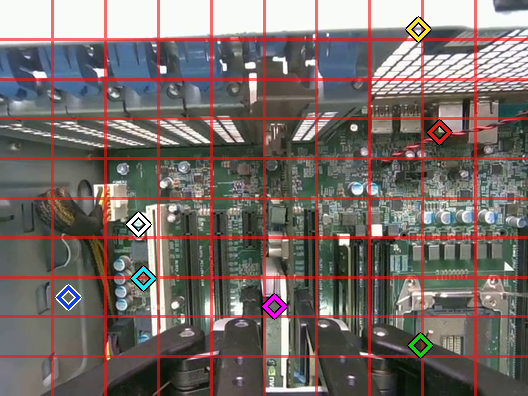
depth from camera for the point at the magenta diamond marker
13.6 centimeters
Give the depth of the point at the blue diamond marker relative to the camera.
18.5 centimeters
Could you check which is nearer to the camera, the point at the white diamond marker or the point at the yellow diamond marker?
the point at the yellow diamond marker
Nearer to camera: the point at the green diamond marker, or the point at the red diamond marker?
the point at the green diamond marker
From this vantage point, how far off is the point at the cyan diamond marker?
22.2 centimeters
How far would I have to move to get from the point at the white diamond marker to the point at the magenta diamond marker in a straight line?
12.0 centimeters
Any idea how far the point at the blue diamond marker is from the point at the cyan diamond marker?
4.8 centimeters
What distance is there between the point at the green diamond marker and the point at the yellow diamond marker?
8.3 centimeters
